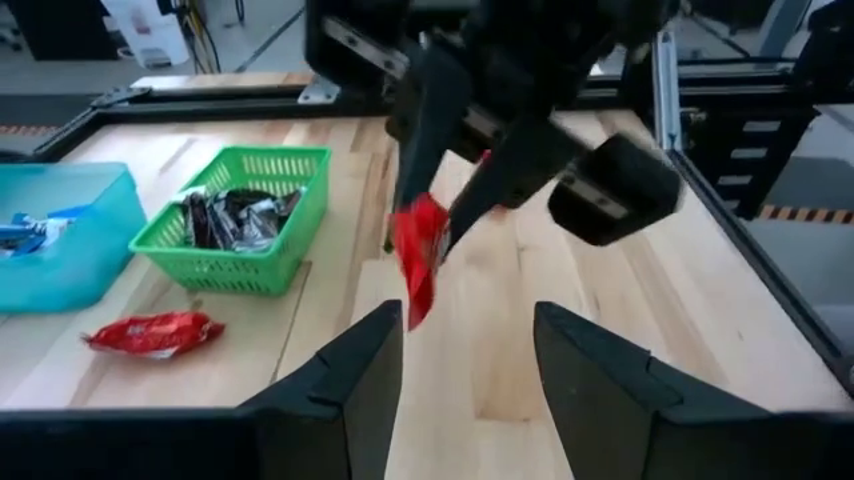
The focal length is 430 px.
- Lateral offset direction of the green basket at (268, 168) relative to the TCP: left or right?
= left
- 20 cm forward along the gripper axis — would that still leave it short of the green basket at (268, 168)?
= yes
